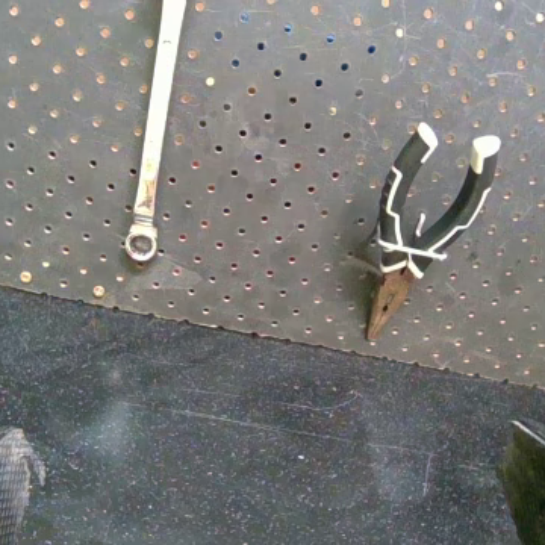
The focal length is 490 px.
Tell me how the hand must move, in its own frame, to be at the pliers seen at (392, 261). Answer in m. right: 0.075 metres; down: 0.058 metres; forward: 0.218 metres
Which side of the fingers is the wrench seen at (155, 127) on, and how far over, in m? left: 0.077 metres
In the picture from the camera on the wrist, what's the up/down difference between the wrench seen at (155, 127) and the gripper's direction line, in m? up: 0.019 metres
